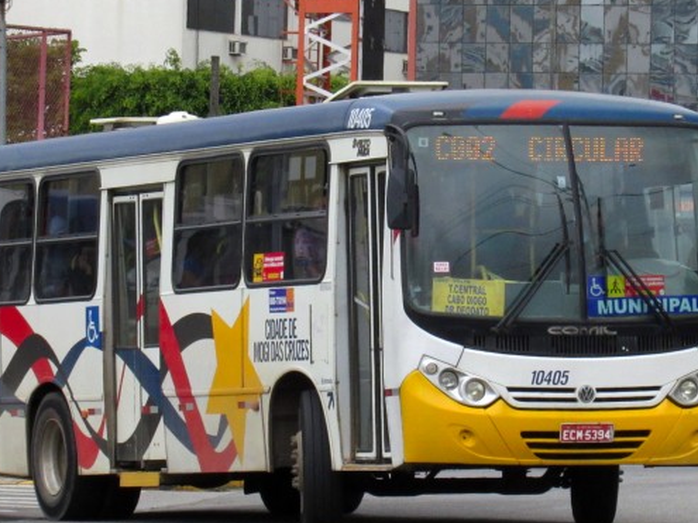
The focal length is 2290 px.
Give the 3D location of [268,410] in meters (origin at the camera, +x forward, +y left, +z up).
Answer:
(15.92, 0.56, -1.04)

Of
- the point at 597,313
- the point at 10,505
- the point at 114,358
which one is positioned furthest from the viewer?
the point at 10,505

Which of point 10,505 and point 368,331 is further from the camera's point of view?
point 10,505

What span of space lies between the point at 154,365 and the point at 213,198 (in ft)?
4.86

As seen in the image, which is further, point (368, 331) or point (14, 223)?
point (14, 223)

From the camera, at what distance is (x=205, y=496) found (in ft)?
71.6

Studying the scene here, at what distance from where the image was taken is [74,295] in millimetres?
18276

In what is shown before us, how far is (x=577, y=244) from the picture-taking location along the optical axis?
14701 mm

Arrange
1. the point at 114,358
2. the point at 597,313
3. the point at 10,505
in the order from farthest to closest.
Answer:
the point at 10,505 → the point at 114,358 → the point at 597,313

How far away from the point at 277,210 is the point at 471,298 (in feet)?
6.57

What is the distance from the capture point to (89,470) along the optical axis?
17947mm

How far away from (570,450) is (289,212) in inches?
109

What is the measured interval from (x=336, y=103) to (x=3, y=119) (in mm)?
12926

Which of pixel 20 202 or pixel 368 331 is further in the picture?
pixel 20 202

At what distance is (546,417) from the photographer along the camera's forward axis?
14.4 metres

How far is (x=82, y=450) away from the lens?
59.2ft

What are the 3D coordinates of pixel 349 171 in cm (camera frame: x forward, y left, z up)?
(1537, 0, 60)

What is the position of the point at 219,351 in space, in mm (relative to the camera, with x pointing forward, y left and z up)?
(16535, 935, -650)

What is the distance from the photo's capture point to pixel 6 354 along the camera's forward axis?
752 inches

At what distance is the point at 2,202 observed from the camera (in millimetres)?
19328

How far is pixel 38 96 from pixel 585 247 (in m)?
19.6

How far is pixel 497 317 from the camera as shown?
14.5m

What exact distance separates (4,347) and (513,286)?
6.01m
